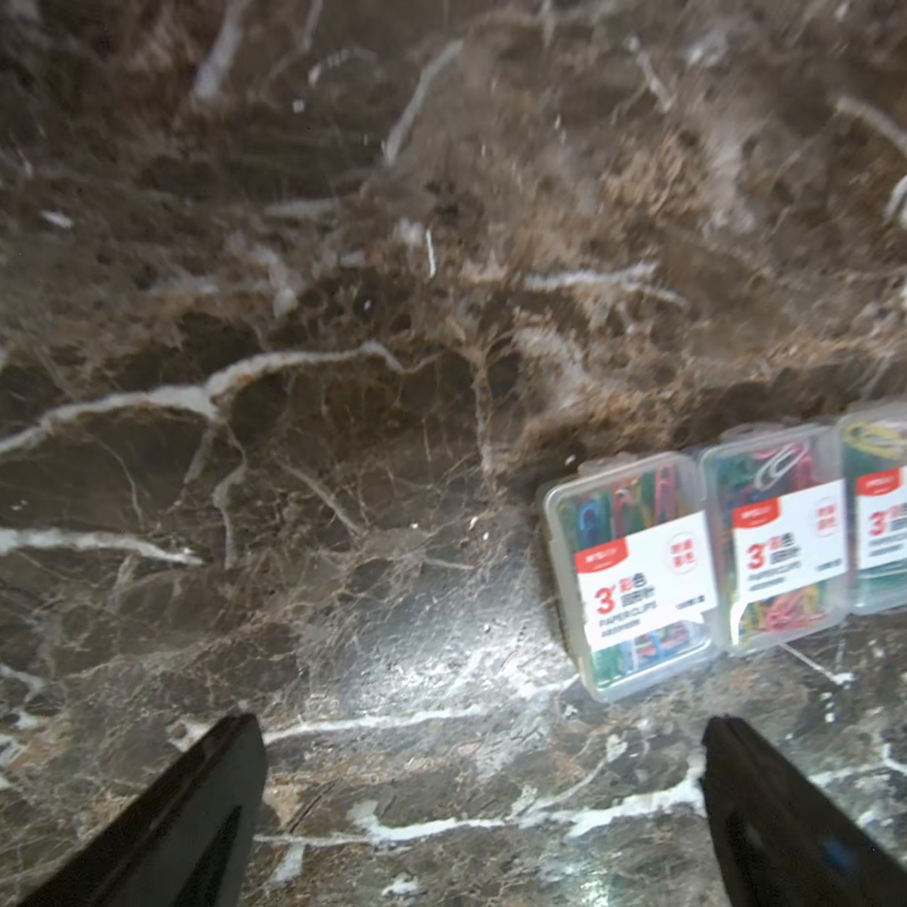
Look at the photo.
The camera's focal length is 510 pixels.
**Question:** Actual length of the case at x=776, y=461, please. Use a full sentence.
**Answer:** The actual length of the case at x=776, y=461 is close to 7.3 centimeters.

**Question:** What's the camera's distance to the case at x=776, y=461? Use a full sentence.
**Answer:** The depth of the case at x=776, y=461 is 17.4 centimeters.

